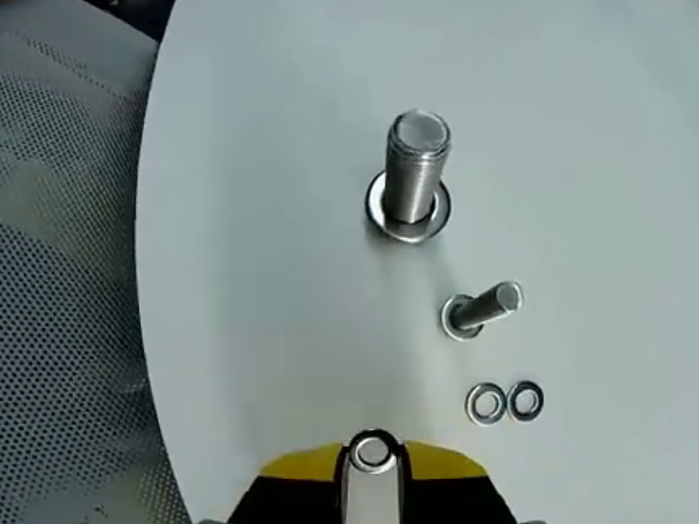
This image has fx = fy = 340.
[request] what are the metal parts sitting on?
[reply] a white tabletop
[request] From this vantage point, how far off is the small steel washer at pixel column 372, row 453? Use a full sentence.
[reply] The camera is separated from the small steel washer at pixel column 372, row 453 by 11.7 cm.
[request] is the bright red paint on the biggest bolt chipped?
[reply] the biggest bolt isn't red, it's bare silver metal.
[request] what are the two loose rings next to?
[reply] they're next to the smaller of the two bolts.
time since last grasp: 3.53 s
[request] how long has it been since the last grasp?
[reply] it's been 3.53 s since the last grasp.
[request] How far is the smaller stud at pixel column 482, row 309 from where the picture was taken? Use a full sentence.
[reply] The smaller stud at pixel column 482, row 309 lies at roughly 11.0 cm from the camera.
